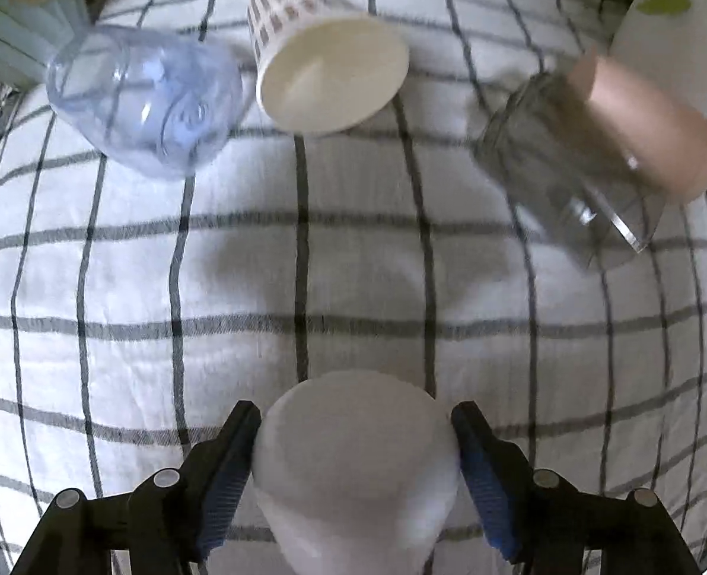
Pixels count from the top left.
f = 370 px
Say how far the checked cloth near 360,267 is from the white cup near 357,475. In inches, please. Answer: 4.0
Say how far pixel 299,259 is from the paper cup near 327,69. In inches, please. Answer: 3.6
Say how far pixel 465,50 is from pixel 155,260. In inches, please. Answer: 9.2
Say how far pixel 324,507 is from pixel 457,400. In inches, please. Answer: 3.9
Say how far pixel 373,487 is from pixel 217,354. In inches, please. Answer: 4.0
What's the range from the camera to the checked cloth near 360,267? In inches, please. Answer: 6.8
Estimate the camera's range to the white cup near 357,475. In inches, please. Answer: 3.5
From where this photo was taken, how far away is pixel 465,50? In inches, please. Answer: 8.1
